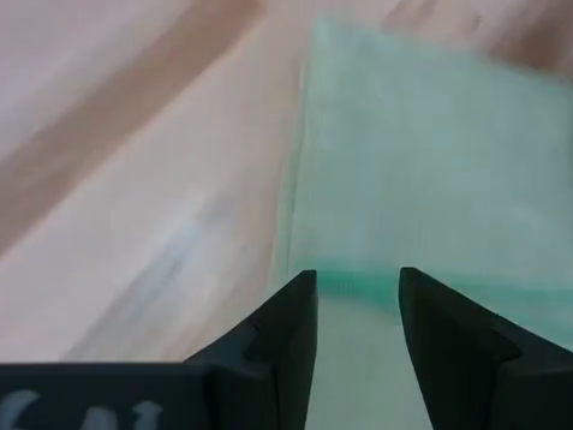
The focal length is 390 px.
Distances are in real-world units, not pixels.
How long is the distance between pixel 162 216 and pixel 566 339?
188 mm

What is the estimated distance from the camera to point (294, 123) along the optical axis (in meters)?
0.183

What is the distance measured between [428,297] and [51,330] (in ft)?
0.469

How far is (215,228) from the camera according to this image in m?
0.169

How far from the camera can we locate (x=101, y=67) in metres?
0.181

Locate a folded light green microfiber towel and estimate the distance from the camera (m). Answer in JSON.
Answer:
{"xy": [473, 179], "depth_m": 0.166}

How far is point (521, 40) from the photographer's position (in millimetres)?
207

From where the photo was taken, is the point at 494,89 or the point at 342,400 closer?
the point at 342,400

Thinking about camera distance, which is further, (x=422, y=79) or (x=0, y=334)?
(x=422, y=79)

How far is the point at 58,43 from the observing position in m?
0.181

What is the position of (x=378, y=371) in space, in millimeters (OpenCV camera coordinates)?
(39, 66, 160)

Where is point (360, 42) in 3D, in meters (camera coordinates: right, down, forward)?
(0.037, -0.085, 0.189)

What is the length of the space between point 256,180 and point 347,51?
7.7cm

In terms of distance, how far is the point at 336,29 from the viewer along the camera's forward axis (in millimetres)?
195

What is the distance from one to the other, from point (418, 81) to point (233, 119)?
8.8 centimetres

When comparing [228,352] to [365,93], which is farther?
[365,93]

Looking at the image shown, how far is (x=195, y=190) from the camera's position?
0.563 feet

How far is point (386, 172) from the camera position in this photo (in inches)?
6.44
